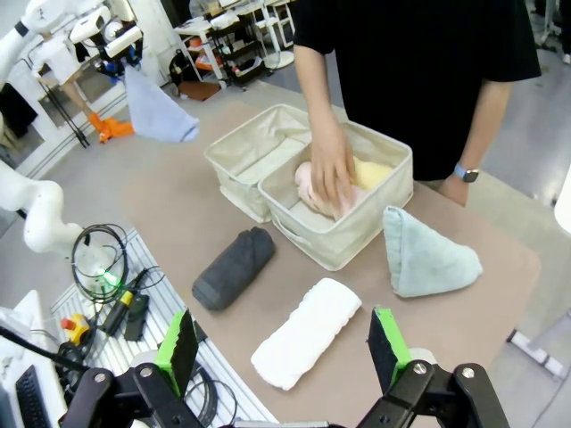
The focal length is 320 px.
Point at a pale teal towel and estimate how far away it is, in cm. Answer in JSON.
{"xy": [429, 263], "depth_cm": 51.3}
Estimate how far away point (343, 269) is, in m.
0.661
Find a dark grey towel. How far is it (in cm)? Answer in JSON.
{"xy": [241, 262], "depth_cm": 66.0}
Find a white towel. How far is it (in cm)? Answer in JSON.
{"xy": [292, 349], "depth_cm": 51.5}
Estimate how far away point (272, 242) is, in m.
0.699
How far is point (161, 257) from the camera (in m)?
0.816
